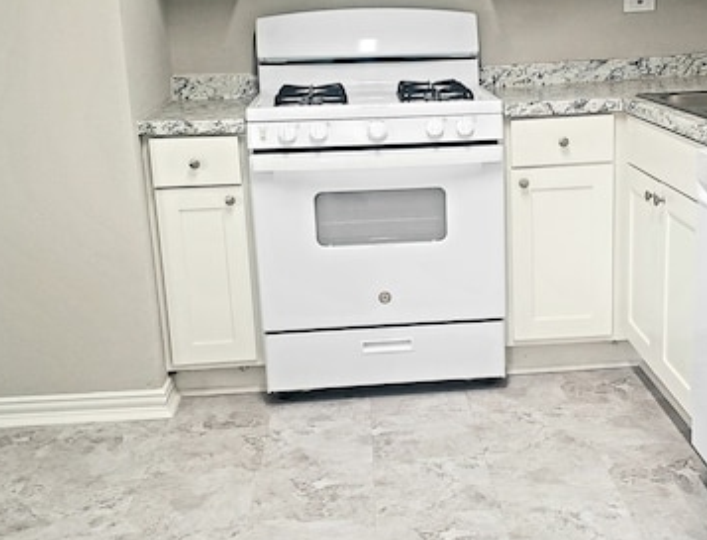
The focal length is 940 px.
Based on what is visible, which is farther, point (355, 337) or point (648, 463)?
point (355, 337)

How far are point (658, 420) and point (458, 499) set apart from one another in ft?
2.49

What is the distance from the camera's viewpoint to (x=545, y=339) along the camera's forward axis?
3129 mm

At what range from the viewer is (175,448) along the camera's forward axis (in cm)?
285

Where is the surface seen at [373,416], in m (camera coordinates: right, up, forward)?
(0.06, -0.46, 2.96)

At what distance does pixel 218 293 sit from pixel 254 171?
440mm

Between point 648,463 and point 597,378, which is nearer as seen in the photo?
point 648,463

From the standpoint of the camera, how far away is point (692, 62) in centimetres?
343

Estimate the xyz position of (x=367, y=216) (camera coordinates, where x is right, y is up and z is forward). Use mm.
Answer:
(46, 170, 2980)

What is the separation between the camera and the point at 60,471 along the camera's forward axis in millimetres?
2750

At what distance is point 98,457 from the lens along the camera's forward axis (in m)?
2.82

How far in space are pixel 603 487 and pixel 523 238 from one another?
36.0 inches

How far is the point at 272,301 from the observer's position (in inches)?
119

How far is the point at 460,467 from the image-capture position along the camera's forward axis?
8.53ft

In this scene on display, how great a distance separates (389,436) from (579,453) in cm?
57

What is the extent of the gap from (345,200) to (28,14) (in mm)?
1063

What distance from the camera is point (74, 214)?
291 cm

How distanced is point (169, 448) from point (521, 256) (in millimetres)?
1264

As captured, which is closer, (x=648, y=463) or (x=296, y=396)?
(x=648, y=463)

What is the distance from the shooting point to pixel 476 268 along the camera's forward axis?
300 centimetres

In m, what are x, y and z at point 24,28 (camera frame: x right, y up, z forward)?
(-0.94, 0.69, 2.75)
